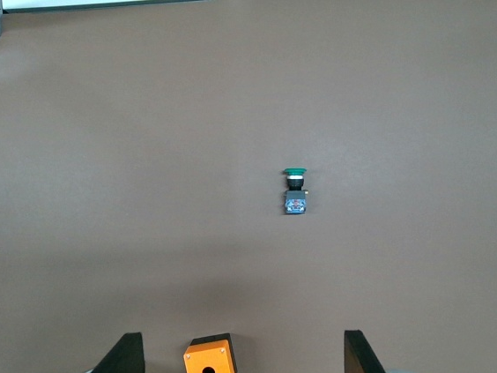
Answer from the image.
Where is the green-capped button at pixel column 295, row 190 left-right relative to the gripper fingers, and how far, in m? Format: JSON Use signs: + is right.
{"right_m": 0.066}

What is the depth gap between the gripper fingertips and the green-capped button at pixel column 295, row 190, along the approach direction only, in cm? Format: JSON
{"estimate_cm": 43.6}

